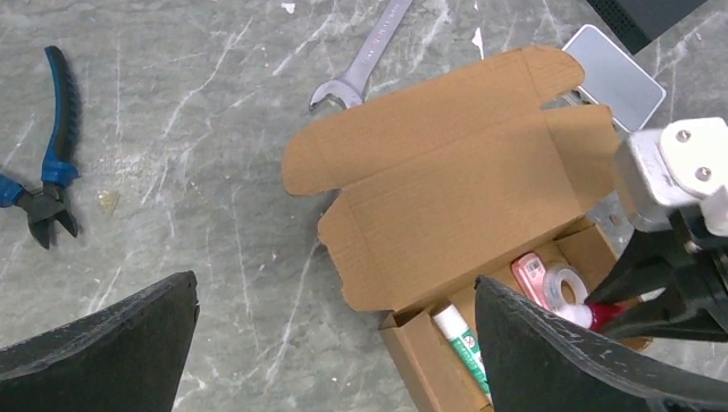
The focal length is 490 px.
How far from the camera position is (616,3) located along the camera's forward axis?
0.493m

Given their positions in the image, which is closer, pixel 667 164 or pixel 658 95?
pixel 667 164

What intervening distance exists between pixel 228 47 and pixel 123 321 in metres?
0.354

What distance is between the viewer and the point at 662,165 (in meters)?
0.208

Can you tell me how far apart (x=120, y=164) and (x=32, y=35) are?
0.415 feet

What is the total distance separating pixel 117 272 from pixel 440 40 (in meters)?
0.339

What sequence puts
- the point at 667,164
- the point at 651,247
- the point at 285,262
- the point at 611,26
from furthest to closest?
the point at 611,26 > the point at 285,262 > the point at 651,247 > the point at 667,164

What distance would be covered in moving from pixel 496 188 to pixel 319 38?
0.671 feet

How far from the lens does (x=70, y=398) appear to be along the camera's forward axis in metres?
0.081

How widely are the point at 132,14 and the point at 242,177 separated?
0.166 metres

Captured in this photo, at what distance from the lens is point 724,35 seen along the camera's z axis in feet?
1.791

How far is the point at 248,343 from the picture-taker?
0.350 meters

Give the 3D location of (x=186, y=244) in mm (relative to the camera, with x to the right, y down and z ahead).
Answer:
(-132, 29, 360)

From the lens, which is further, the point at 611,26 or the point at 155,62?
the point at 611,26

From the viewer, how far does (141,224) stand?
357 mm

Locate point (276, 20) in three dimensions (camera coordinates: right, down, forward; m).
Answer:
(-0.076, -0.160, 0.429)

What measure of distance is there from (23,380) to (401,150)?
11.42 inches

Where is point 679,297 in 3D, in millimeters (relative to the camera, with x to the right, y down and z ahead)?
(167, 49, 259)

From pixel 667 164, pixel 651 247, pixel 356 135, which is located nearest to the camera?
pixel 667 164

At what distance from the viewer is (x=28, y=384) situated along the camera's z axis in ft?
0.232

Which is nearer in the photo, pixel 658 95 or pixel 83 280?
pixel 83 280

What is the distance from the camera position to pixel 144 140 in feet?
1.228

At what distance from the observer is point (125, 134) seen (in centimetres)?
37.3
